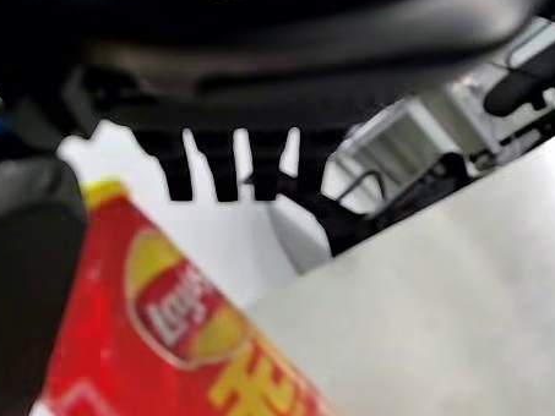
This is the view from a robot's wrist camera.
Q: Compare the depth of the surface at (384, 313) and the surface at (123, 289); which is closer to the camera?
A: The surface at (123, 289)
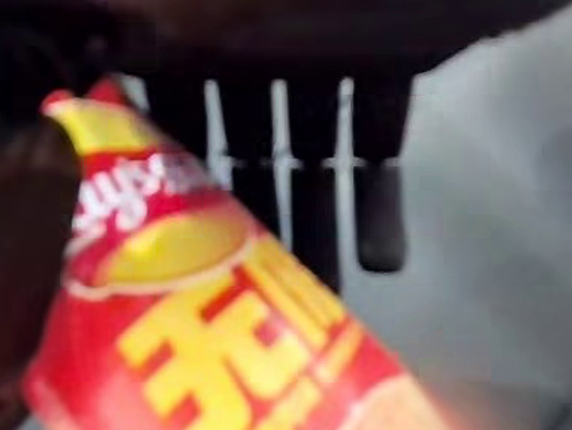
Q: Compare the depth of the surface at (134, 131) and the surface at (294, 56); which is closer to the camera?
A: The surface at (294, 56)
